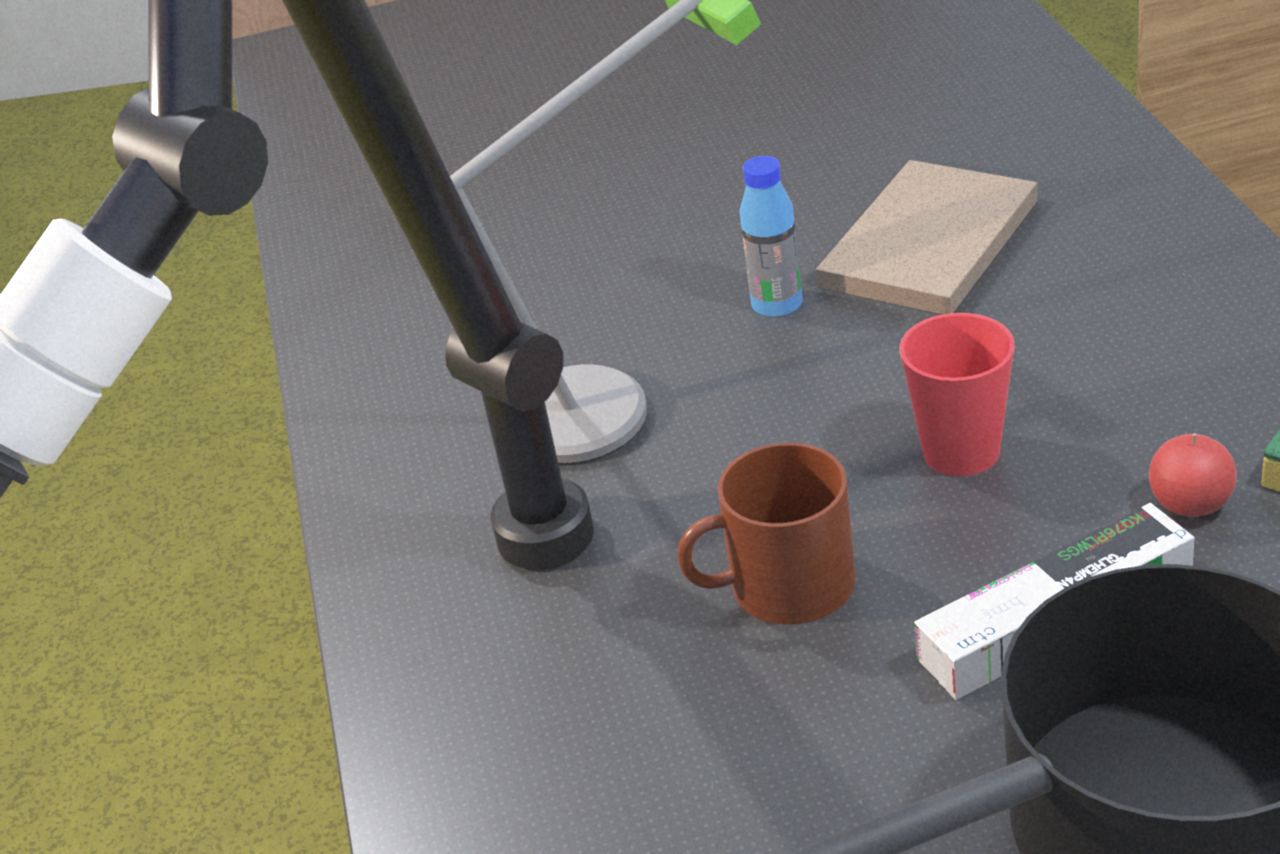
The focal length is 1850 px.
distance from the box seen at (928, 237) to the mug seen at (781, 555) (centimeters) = 47
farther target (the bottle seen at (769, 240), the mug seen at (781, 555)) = bottle
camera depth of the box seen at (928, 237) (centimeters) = 163
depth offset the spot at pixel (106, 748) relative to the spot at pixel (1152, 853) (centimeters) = 134
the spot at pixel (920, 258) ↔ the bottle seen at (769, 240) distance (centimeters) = 14
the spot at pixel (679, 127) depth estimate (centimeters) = 188
